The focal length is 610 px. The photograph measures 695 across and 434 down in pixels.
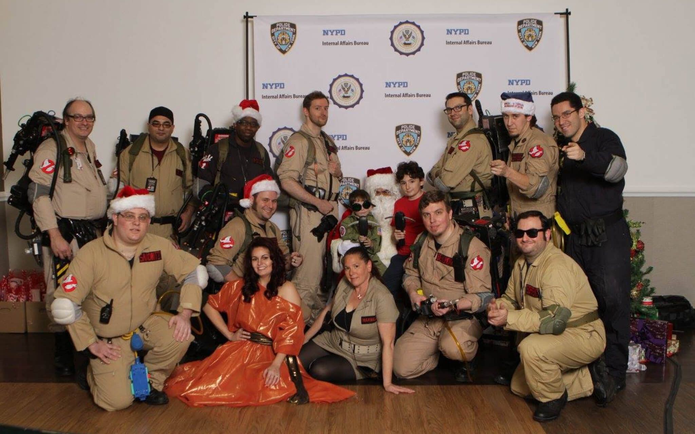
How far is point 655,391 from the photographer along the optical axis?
4.11m

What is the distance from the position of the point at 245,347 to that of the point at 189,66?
3.13 metres

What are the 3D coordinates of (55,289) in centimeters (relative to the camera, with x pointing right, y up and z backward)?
(-207, -51, -437)

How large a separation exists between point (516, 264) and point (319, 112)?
220 cm

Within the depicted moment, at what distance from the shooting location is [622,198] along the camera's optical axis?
4207mm

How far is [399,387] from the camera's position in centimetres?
407

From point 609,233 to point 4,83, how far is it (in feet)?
18.7

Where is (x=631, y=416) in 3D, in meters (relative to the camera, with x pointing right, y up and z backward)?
(1.71, -1.20, -3.70)

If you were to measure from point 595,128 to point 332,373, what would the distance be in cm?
246

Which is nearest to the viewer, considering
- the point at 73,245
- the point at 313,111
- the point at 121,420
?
the point at 121,420

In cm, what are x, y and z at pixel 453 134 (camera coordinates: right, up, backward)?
(102, 79, -591)

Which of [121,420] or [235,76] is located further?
[235,76]

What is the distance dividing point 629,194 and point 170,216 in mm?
4279

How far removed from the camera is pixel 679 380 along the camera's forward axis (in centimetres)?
431

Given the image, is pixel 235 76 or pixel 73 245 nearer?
pixel 73 245

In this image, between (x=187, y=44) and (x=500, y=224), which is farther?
(x=187, y=44)

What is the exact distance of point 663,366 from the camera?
4.63 meters

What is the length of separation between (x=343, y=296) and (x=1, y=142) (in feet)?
13.5

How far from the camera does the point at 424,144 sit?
5938 mm

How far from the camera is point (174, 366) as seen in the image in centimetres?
409

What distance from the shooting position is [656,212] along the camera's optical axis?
595 cm

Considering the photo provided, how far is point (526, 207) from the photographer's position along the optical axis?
4.53 metres

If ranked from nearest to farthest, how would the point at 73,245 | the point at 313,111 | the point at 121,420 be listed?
the point at 121,420
the point at 73,245
the point at 313,111
